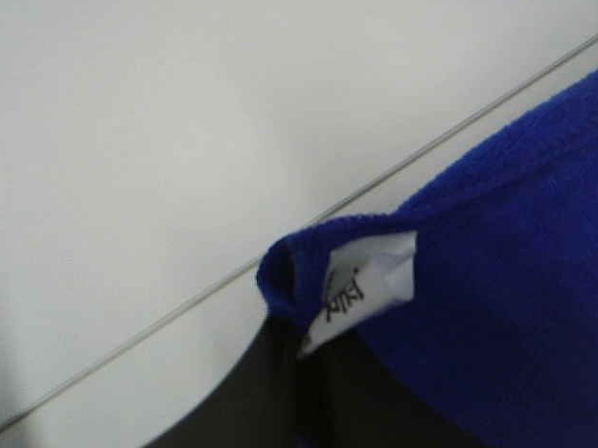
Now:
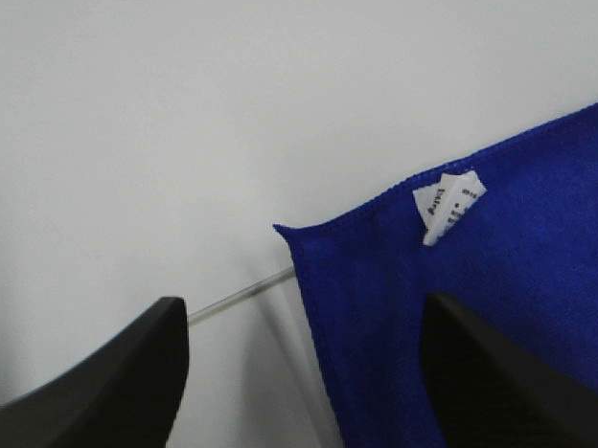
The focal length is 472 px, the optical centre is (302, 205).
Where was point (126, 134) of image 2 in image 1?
[86, 164]
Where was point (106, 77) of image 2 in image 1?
[63, 113]
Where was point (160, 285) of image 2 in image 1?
[128, 291]
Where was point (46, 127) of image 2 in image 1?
[17, 165]
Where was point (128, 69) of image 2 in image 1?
[81, 104]
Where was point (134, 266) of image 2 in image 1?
[105, 278]
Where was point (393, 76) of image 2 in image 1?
[303, 91]
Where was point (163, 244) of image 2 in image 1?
[127, 257]
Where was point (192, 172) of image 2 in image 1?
[144, 193]
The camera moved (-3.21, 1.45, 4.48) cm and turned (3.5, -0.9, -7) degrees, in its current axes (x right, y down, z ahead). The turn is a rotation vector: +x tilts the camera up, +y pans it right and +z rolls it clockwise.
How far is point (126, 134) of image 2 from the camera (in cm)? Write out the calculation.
Match in image 1: (86, 164)
Lens distortion: small
Without the rotation = (86, 164) rotated by (-3.5, 0.9, 7) degrees = (101, 168)
Shift in y = 168 - 134 = 34 px
Pixels from centre = 168 - 205 = -37 px
Depth = (focal length × move down - pixels from centre × move ahead) / shift = (472 × 1.45 - (-37) × 4.48) / 34 = (684.4 - (-165.76)) / 34 = 850.16 / 34 = 25.0 cm
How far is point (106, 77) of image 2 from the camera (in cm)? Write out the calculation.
Match in image 1: (63, 113)
Lens distortion: small
Without the rotation = (63, 113) rotated by (-3.5, 0.9, 7) degrees = (86, 116)
Shift in y = 116 - 77 = 39 px
Pixels from centre = 116 - 205 = -89 px
Depth = (focal length × move down - pixels from centre × move ahead) / shift = (472 × 1.45 - (-89) × 4.48) / 39 = (684.4 - (-398.72)) / 39 = 1083.12 / 39 = 27.8 cm
